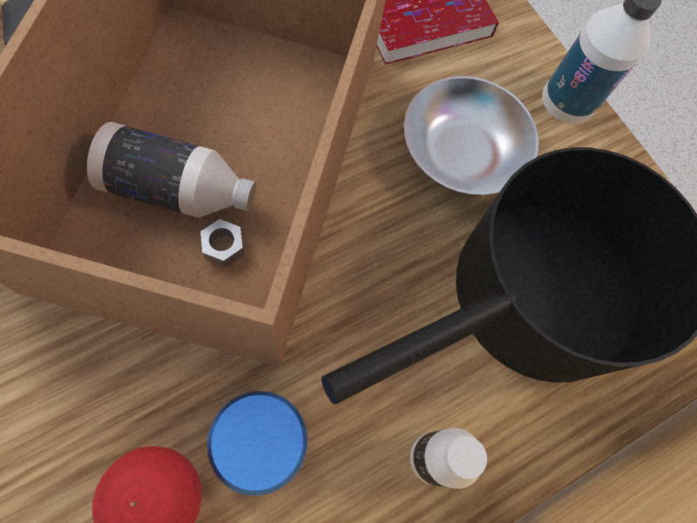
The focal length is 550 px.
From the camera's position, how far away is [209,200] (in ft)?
1.714

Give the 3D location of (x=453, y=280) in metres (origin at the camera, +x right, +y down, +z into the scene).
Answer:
(0.109, 0.019, 0.571)

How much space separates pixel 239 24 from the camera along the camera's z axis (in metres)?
0.651

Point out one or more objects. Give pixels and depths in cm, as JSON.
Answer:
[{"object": "bottle", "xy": [599, 60], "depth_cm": 56.0}, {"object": "nut", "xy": [216, 233], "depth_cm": 55.0}, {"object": "bowl", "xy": [470, 134], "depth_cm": 63.0}, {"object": "can", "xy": [257, 443], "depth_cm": 46.7}]

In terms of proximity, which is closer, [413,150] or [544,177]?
[544,177]

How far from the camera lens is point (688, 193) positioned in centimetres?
175.9

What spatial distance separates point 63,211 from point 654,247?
23.16 inches

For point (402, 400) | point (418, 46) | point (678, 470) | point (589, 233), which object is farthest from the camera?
point (418, 46)

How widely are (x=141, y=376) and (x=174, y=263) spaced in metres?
0.113

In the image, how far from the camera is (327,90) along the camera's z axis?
2.082 feet

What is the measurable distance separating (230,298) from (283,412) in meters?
0.128

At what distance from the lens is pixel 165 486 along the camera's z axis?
16.39 inches

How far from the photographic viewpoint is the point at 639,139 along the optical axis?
71.44 inches

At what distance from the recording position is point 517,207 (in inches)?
23.74

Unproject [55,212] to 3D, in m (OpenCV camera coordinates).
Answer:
(-0.285, -0.048, 0.535)

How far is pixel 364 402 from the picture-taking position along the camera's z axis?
1.708 feet

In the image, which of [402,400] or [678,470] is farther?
[402,400]

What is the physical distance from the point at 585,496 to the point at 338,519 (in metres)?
0.220
